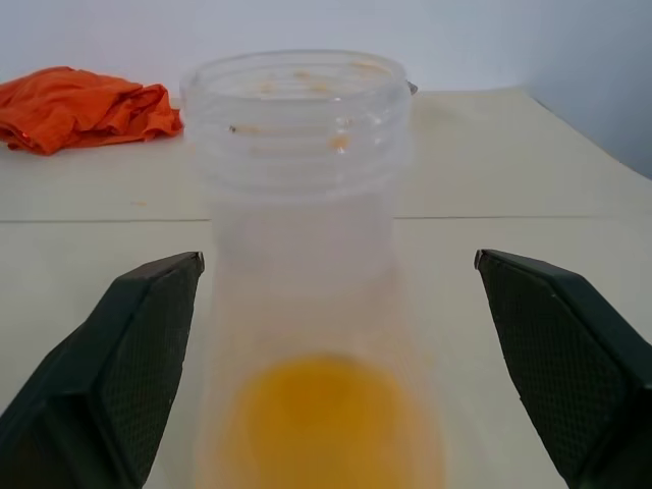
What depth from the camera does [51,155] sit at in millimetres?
491

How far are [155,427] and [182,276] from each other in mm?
30

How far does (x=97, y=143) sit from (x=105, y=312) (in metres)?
0.531

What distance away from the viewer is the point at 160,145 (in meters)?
0.503

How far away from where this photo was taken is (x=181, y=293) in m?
0.086

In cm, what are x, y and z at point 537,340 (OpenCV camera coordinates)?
(4.1, 1.8, 7.5)

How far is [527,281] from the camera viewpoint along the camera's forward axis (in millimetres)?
78

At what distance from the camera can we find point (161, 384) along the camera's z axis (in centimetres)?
7.2

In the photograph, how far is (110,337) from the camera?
60 mm

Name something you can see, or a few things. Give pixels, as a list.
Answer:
- clear wide-mouthed flask (297,153)

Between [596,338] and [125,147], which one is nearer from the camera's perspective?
[596,338]

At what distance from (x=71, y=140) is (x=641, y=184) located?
25.52 inches

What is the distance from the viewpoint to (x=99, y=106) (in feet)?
1.700

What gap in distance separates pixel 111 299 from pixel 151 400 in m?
0.019

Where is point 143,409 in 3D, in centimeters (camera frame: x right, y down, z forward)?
(-2.9, 2.7, 6.6)

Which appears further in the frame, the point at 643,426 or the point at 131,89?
the point at 131,89

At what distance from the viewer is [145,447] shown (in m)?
0.067

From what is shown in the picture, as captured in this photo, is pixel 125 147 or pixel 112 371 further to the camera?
pixel 125 147
